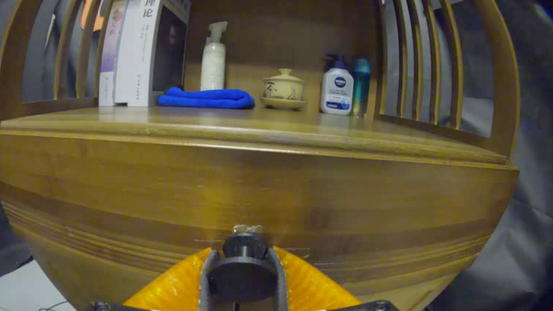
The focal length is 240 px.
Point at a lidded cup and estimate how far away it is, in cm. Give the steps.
Location: (284, 88)
Opposite edges: (263, 87), (303, 90)
Size in the image = sqrt((303 - 263)**2 + (90 - 87)**2) = 40 px
Physical size ~ 6.9 cm
Distance from the camera = focal length * physical size / size in the image = 240 * 6.9 / 40 = 41.4 cm
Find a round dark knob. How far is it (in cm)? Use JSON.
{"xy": [243, 267], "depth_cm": 10.4}
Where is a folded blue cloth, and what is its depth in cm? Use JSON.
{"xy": [206, 99], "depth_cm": 32.5}
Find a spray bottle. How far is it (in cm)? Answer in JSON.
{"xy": [212, 57], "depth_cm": 39.9}
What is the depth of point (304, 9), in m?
0.401
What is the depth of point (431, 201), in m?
0.135
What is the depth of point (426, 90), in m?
0.281
